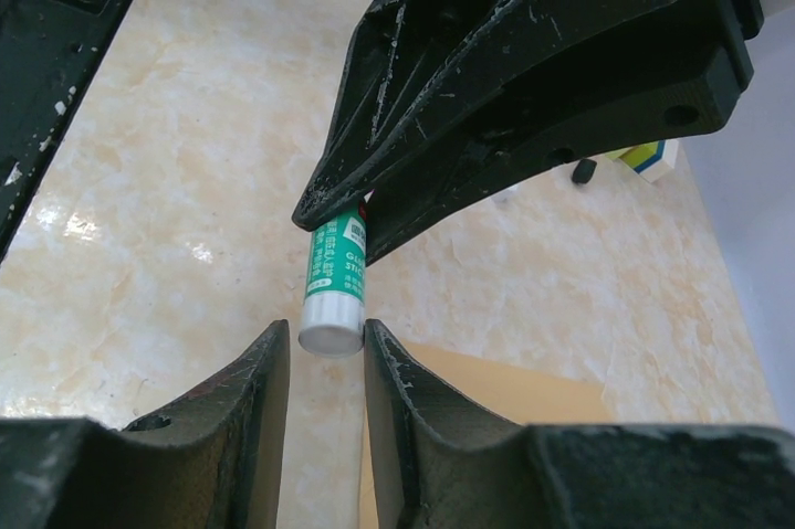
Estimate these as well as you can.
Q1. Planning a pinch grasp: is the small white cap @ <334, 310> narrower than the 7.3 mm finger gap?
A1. no

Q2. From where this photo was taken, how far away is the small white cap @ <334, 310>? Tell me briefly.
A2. The depth of the small white cap @ <334, 310> is 13.8 cm.

